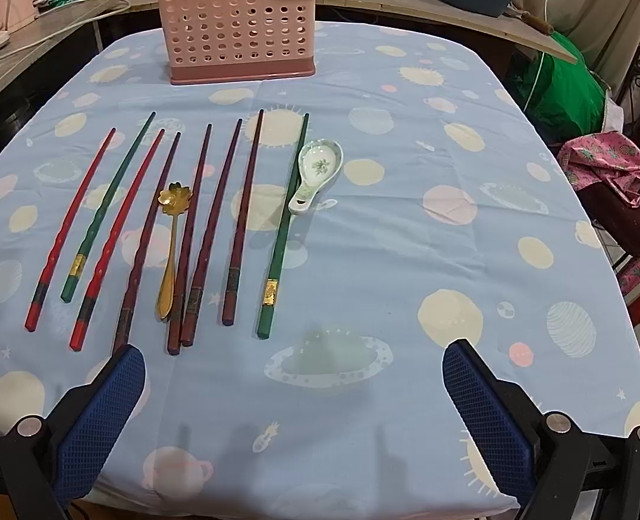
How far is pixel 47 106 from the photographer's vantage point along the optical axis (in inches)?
15.06

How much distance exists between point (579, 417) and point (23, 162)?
22.61 inches

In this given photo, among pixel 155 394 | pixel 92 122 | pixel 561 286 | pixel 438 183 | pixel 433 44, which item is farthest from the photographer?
pixel 433 44

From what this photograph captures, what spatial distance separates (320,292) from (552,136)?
3.318 feet

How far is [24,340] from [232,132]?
26.5 centimetres

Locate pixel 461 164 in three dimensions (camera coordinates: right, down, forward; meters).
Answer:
(0.137, -0.090, 0.329)

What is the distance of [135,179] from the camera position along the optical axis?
0.292 m

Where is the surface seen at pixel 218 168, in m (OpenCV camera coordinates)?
(-0.089, -0.080, 0.308)

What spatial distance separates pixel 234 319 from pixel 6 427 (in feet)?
0.604

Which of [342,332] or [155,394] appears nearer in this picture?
[155,394]

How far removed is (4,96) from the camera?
45.4 centimetres

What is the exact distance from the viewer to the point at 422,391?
20.5 cm

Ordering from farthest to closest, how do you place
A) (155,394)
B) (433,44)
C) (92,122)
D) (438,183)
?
(433,44), (92,122), (438,183), (155,394)

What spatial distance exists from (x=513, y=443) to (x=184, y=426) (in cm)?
17.4

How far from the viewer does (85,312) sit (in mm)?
215

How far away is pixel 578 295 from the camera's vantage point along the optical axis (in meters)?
0.249

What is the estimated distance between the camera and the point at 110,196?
280mm

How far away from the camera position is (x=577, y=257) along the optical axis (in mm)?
273

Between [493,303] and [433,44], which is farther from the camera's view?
[433,44]

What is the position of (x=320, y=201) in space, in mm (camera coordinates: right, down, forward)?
(0, -46, 289)

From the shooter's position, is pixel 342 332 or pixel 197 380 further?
pixel 342 332

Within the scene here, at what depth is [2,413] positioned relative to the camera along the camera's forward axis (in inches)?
6.42

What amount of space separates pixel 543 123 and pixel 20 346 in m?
1.173
